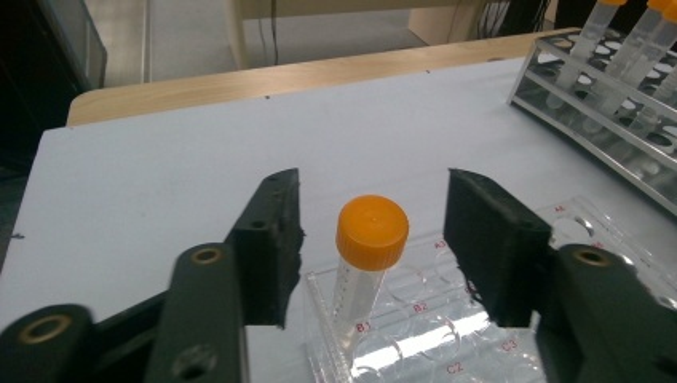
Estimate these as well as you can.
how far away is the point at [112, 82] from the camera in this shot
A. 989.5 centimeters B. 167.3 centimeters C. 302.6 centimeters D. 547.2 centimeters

B. 167.3 centimeters

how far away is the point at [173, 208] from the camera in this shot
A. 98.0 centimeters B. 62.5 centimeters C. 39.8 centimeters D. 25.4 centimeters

D. 25.4 centimeters

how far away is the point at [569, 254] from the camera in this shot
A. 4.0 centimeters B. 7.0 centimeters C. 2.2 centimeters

B. 7.0 centimeters

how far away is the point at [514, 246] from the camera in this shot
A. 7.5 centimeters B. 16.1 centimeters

A. 7.5 centimeters

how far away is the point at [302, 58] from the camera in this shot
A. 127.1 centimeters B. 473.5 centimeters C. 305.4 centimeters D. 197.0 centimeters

D. 197.0 centimeters

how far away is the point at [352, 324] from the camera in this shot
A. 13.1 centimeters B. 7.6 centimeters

A. 13.1 centimeters

